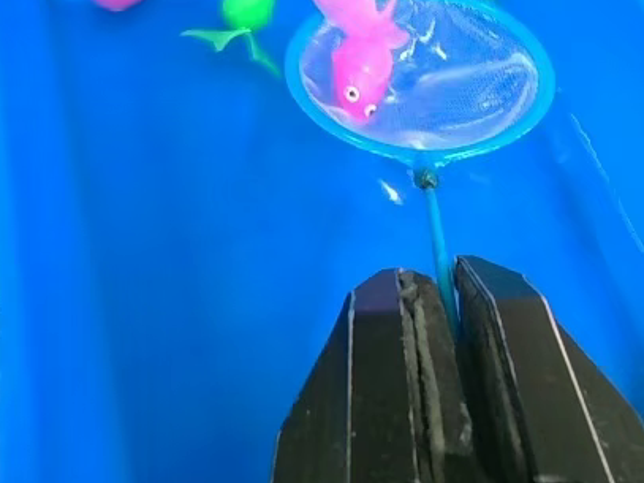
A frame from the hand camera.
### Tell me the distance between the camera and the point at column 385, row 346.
approximately 6.9 cm

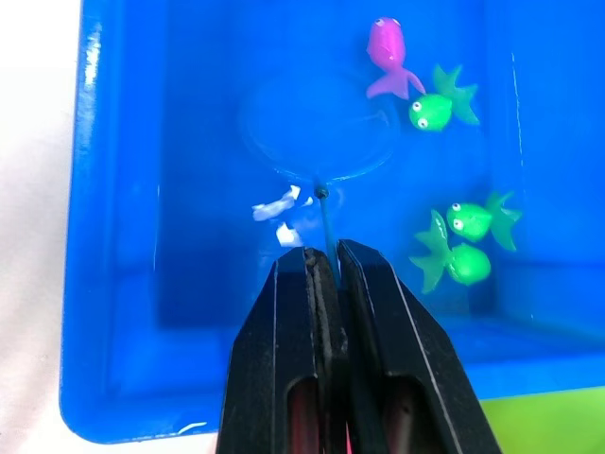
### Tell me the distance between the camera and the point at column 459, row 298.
approximately 18.3 cm

